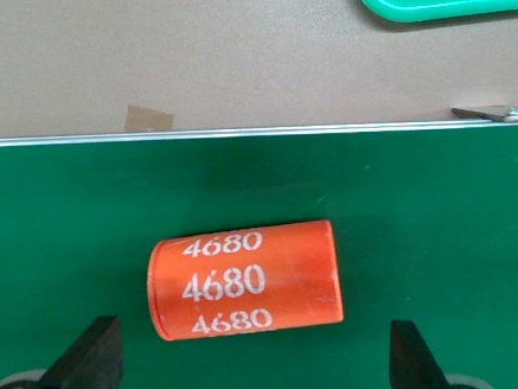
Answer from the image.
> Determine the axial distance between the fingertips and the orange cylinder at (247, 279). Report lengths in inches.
That'd be 1.3 in.
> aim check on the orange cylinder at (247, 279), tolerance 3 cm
Yes
